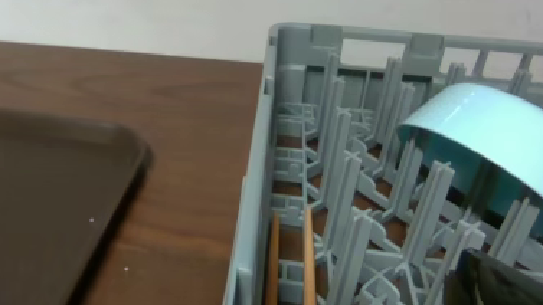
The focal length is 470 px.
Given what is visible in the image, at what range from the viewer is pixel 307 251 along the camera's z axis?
0.323 metres

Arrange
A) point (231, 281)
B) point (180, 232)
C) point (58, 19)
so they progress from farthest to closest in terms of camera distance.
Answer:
1. point (58, 19)
2. point (180, 232)
3. point (231, 281)

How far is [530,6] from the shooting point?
0.560m

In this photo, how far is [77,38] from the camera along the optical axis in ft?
1.964

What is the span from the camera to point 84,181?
37.8 cm

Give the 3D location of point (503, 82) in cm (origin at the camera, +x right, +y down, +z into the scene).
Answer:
(21.5, -6.7, 46.5)

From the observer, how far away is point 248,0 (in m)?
0.565

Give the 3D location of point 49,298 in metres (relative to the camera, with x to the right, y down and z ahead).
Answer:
(-0.140, 0.092, 0.284)

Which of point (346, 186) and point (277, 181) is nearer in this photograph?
point (346, 186)

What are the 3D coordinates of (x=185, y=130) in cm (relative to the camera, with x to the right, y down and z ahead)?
(-8.8, -2.2, 46.3)

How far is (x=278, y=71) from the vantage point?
0.457 m

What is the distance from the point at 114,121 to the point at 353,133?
240 mm

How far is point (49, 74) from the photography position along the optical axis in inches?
21.07

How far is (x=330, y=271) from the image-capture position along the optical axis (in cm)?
31.2

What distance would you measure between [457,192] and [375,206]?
6.6 cm

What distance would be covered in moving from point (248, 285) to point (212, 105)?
34.0 centimetres

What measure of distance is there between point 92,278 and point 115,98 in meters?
0.251

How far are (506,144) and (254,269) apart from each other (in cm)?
17.2

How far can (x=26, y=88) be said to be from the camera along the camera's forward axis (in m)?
0.500

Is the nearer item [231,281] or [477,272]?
[477,272]

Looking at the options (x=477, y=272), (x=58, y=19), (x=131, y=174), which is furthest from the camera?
(x=58, y=19)

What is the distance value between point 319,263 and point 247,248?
12.7 cm

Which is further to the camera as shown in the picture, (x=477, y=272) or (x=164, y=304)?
(x=164, y=304)
